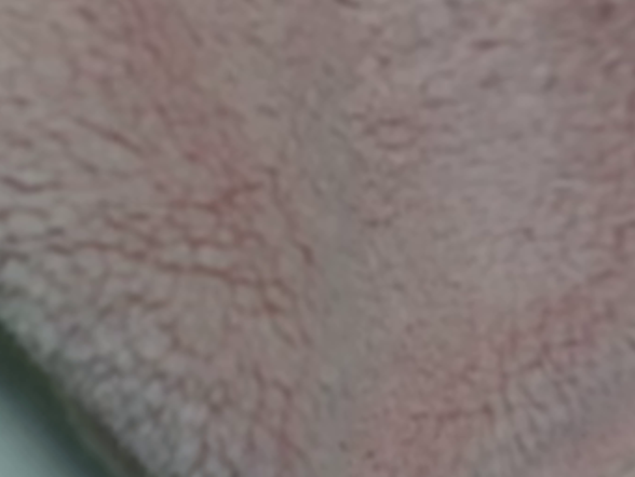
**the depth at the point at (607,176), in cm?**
14.6 centimetres

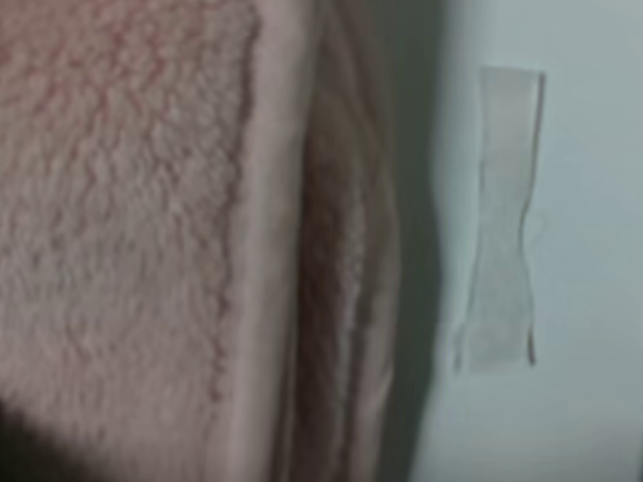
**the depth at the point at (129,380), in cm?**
10.2 centimetres

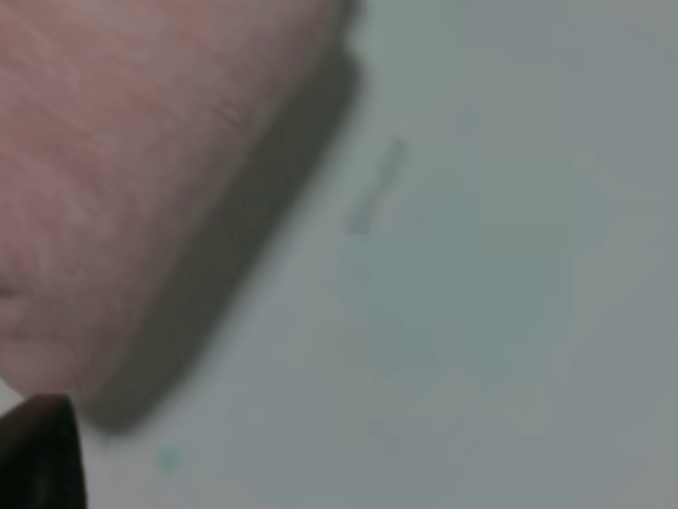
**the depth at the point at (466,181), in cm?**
34.2 centimetres

